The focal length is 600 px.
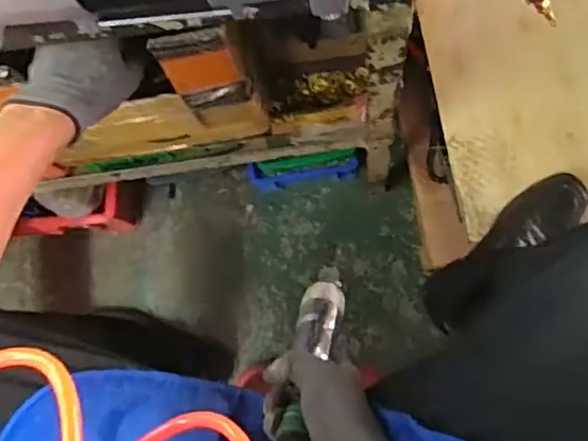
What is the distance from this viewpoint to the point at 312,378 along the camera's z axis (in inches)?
18.93

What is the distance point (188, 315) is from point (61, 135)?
739 millimetres

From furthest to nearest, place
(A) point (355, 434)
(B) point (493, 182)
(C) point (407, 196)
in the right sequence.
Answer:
(C) point (407, 196), (B) point (493, 182), (A) point (355, 434)

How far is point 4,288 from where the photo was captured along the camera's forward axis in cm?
118.7

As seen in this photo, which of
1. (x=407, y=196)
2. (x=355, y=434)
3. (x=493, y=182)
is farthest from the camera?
(x=407, y=196)

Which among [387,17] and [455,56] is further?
[455,56]

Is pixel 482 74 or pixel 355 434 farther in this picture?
pixel 482 74

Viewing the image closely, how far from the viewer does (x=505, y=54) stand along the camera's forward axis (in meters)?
0.828

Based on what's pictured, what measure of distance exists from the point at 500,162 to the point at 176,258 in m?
0.662

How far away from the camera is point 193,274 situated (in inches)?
47.71

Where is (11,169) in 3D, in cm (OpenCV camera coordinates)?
(-19.4, -3.8, 45.4)

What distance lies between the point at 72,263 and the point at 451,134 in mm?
767

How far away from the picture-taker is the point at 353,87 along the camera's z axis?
2.708 ft

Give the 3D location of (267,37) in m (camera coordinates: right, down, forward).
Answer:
(-0.035, -0.250, 0.816)

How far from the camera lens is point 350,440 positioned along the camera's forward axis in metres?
0.453

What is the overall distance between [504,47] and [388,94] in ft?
0.876

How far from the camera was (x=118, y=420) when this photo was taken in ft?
1.913

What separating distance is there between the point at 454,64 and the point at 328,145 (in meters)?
0.217

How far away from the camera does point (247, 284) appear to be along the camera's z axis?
1.196 meters

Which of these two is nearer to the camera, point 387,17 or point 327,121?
point 387,17

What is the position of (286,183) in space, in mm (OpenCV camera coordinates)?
(-12, -73, 1186)

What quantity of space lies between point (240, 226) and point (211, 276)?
108 mm

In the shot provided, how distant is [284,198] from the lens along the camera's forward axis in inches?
46.90
